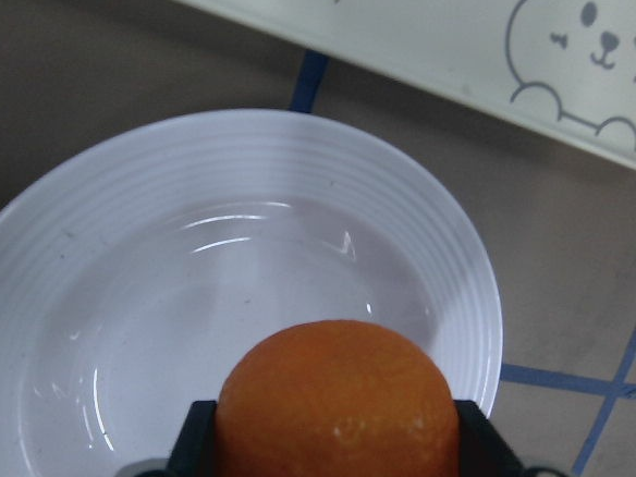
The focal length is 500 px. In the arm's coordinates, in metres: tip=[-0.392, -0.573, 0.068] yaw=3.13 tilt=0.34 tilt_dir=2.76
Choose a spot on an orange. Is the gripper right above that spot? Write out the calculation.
Orange: at (337, 411)
Going straight down, the gripper lands at: (268, 337)
Offset right in the image ~ -0.009 m (measured parallel to the ground, though from here the point appears right of the landing spot)
Offset up in the image ~ 0.022 m (measured parallel to the ground, though from here the point appears below the landing spot)
Image right, in the arm's axes = (cos(yaw), sin(yaw)) = (cos(3.13), sin(3.13)) = (-1.000, 0.012)
Image up, in the arm's axes = (-sin(yaw), cos(yaw)) = (-0.012, -1.000)
Move = offset right * image right + offset up * image up = -0.009 * (-1.000, 0.012) + 0.022 * (-0.012, -1.000) = (0.009, -0.022) m
Target = tip + move = (-0.392, -0.573) + (0.009, -0.022) = (-0.383, -0.595) m
Length of the move = sqrt(0.009**2 + (-0.022)**2) = 0.024 m
Lined up (within 0.02 m)? 0.024 >= 0.02, so no
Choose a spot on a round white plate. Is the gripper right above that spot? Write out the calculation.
Round white plate: at (102, 307)
Going straight down, the gripper lands at: (268, 337)
Offset right in the image ~ -0.066 m
Offset up in the image ~ 0.030 m
Image right, in the arm's axes = (cos(yaw), sin(yaw)) = (cos(3.13), sin(3.13)) = (-1.000, 0.012)
Image up, in the arm's axes = (-sin(yaw), cos(yaw)) = (-0.012, -1.000)
Move = offset right * image right + offset up * image up = -0.066 * (-1.000, 0.012) + 0.030 * (-0.012, -1.000) = (0.066, -0.031) m
Target = tip + move = (-0.392, -0.573) + (0.066, -0.031) = (-0.326, -0.604) m
Length of the move = sqrt(0.066**2 + (-0.031)**2) = 0.073 m
Lined up (within 0.02 m)? 0.073 >= 0.02, so no
